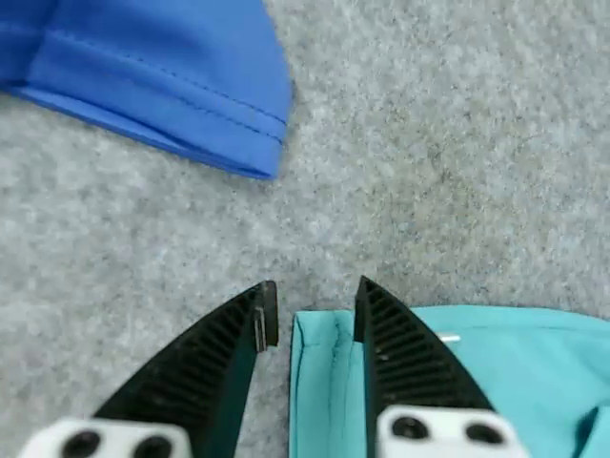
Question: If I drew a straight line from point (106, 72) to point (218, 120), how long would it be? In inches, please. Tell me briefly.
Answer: 1.2 in or so.

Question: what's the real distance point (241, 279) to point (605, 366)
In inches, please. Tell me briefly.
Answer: I get 5.7 in.

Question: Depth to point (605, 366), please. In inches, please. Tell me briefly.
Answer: Maybe 6.5 in.

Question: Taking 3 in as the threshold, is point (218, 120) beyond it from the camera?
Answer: Yes

